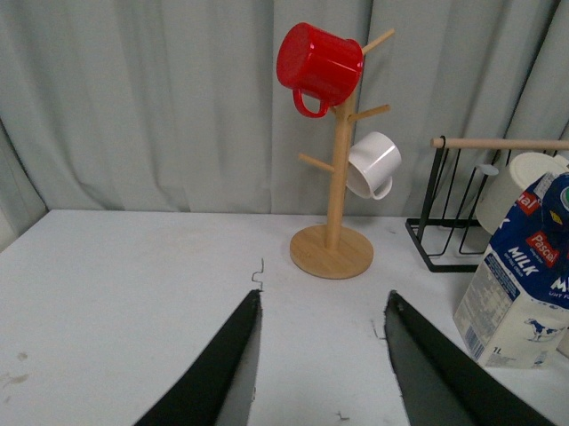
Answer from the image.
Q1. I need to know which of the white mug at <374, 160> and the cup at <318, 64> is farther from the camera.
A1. white mug

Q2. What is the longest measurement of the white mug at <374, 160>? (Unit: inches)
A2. 3.5

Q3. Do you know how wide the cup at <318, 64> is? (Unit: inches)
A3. 3.6

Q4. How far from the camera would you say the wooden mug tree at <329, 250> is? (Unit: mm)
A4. 525

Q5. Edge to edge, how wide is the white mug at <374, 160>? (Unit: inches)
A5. 2.5

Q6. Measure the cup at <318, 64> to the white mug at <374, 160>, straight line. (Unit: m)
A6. 0.161

